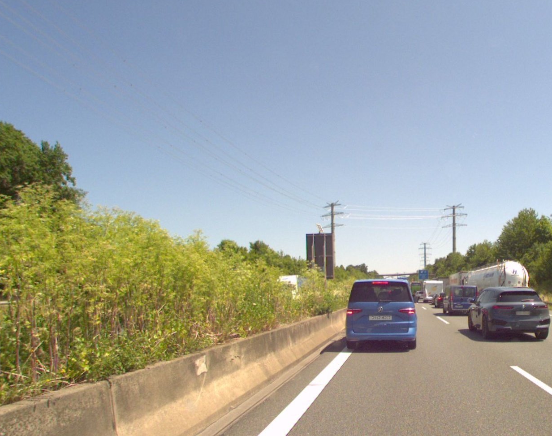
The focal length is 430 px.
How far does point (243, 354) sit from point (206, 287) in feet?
4.50

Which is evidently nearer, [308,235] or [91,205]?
[91,205]

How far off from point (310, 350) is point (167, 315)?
5.98 meters

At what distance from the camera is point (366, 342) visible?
11280 millimetres

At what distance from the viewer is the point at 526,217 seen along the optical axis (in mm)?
66399

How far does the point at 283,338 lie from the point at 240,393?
124 inches

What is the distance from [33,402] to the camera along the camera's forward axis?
11.4ft

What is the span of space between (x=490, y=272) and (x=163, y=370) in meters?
31.7

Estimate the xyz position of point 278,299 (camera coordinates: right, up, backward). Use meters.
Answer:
(0.08, -1.78, -9.80)

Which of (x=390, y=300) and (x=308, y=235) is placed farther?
(x=308, y=235)

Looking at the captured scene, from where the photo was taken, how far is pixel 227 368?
643 cm

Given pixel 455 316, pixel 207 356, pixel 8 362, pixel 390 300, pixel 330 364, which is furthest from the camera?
pixel 455 316

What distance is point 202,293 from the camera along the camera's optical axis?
6.49 meters

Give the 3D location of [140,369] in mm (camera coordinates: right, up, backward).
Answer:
(-1294, -1502, -4607)

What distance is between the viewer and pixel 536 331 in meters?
11.2

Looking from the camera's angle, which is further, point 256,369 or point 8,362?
point 256,369

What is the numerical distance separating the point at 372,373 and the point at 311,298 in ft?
19.4

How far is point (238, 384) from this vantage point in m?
6.50

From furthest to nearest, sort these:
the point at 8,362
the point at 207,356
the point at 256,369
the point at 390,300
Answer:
1. the point at 390,300
2. the point at 256,369
3. the point at 207,356
4. the point at 8,362

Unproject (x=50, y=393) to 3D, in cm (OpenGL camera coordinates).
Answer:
(-171, -138, -380)

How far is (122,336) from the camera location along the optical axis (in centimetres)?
501

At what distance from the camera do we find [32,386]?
12.2ft

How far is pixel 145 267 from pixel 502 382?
555cm
